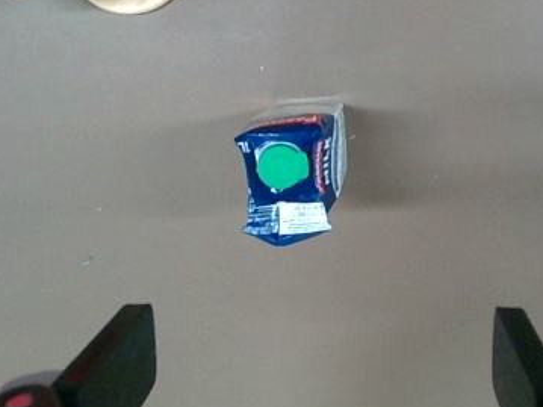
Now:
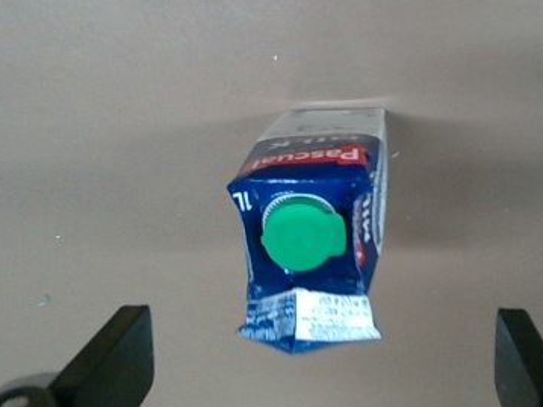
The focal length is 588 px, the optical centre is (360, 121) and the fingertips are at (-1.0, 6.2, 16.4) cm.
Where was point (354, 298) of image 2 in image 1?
[315, 204]
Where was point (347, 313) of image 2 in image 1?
[310, 214]
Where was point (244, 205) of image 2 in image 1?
[245, 149]
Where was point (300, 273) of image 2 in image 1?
[281, 191]
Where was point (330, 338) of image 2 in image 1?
[301, 231]
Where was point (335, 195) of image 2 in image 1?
[301, 142]
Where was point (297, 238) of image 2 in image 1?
[278, 168]
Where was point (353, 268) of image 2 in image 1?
[314, 187]
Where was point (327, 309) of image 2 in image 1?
[298, 213]
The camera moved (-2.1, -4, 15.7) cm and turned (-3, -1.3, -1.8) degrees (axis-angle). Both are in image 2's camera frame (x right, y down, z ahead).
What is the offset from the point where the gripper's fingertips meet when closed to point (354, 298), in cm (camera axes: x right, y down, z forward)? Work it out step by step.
Match in image 1: (315, 204)
Lens distortion: small
Without the rotation = (315, 204) rotated by (3, 1.3, 1.8) degrees = (327, 171)
Shift in y = 171 − 298 = -127 px
Pixels from centre = 171 − 121 = 50 px
Depth = (focal length × move down − pixels from centre × move ahead) / shift = (588 × (-4) − 50 × 15.7) / (-127) = (-2352 − 785) / (-127) = -3137 / (-127) = 24.7 cm
Right of the camera = (x − centre x) × depth / focal length = (354 − 360) × 24.7 / 588 = -0.3 cm
Down from the camera = (y − centre y) × depth / focal length = (298 − 121) × 24.7 / 588 = 7.4 cm
Offset = (right, down, depth) − fingertips = (-0.3, 7.4, 24.7) − (-1.0, 6.2, 16.4) = (0.7, 1.2, 8.3) cm
Between the fingers? no
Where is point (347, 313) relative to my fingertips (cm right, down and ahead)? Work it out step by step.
Match in image 1: (310, 214)
Lens distortion: small
Without the rotation = (310, 214) rotated by (3, 1.3, 1.8) degrees = (321, 181)
Shift in y = 181 − 313 = -132 px
Pixels from centre = 181 − 121 = 60 px
Depth = (focal length × move down − pixels from centre × move ahead) / shift = (588 × (-4) − 60 × 15.7) / (-132) = (-2352 − 942) / (-132) = -3294 / (-132) = 25.0 cm
Right of the camera = (x − centre x) × depth / focal length = (347 − 360) × 25.0 / 588 = -0.6 cm
Down from the camera = (y − centre y) × depth / focal length = (313 − 121) × 25.0 / 588 = 8.2 cm
Offset = (right, down, depth) − fingertips = (-0.6, 8.2, 25.0) − (-1.0, 6.2, 16.4) = (0.4, 2.0, 8.6) cm
Between the fingers? no
